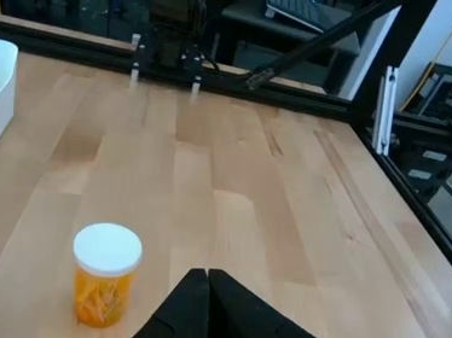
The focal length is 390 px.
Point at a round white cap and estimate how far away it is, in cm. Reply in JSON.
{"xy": [108, 245], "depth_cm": 25.9}
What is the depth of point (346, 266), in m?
0.40
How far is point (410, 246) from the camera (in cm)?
45.9
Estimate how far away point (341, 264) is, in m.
0.40
